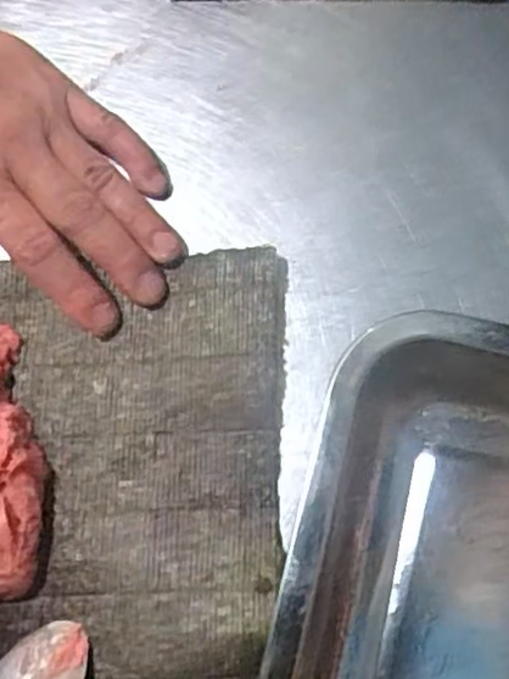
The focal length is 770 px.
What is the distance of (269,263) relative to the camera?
14.16 inches

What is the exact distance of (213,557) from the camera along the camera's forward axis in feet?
1.10

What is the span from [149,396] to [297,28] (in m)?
0.21

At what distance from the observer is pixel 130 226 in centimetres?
36.2

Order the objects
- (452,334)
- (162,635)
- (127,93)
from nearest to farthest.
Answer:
(452,334) → (162,635) → (127,93)

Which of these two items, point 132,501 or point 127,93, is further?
point 127,93

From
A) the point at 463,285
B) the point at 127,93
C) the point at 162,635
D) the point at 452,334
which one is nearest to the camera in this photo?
the point at 452,334

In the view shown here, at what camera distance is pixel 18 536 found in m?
0.33

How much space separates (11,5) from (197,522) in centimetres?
29.5

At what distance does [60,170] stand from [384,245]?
15.6 cm

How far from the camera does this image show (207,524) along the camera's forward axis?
0.34 metres

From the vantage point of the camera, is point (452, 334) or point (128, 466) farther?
point (128, 466)

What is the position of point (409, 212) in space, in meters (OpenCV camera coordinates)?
(0.077, -0.063, 0.372)

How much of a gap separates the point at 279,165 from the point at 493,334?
14.8 cm

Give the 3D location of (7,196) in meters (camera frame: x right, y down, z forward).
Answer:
(-0.110, -0.064, 0.350)

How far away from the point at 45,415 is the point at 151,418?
49 millimetres

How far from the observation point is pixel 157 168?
0.38 metres

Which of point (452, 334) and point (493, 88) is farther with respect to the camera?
point (493, 88)

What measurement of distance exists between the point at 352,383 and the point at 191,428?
0.291ft

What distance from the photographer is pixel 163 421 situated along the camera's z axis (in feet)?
1.16

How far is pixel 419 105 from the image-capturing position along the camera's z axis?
38.8 centimetres

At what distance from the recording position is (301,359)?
359mm

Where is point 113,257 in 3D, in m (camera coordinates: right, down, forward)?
(-0.064, -0.037, 0.353)
